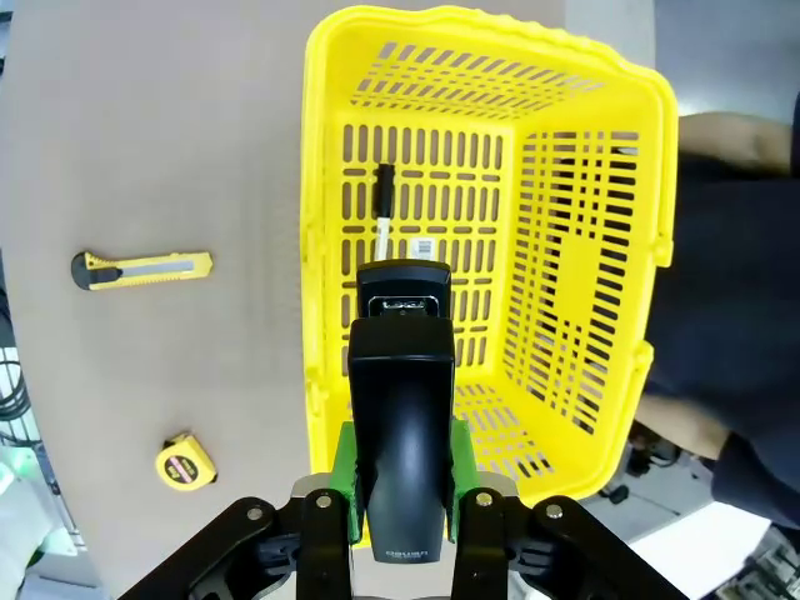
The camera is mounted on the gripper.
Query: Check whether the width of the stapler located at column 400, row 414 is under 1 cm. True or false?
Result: False
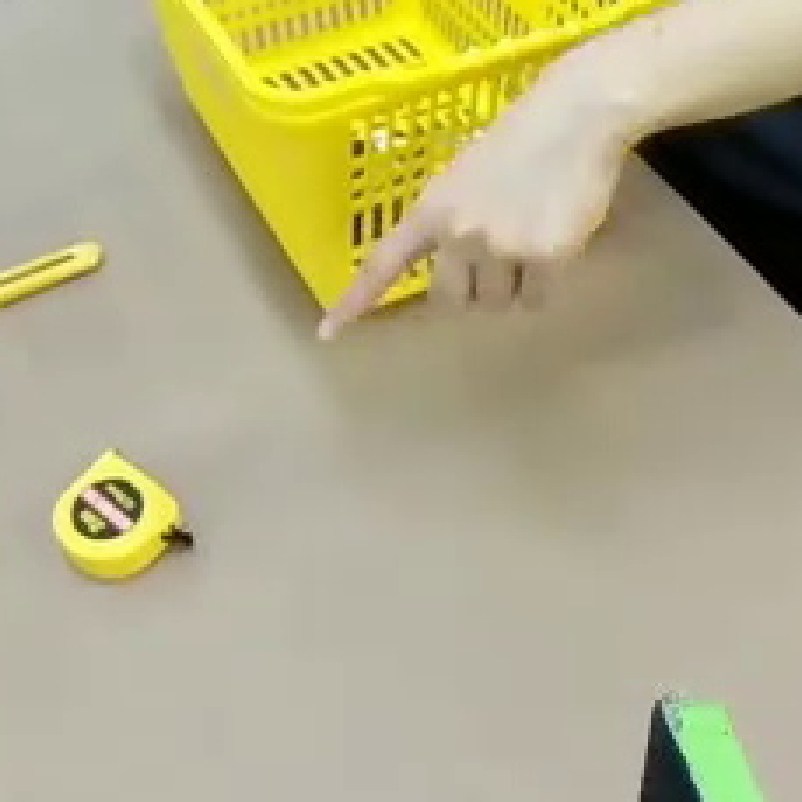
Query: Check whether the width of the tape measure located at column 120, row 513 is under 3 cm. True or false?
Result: False
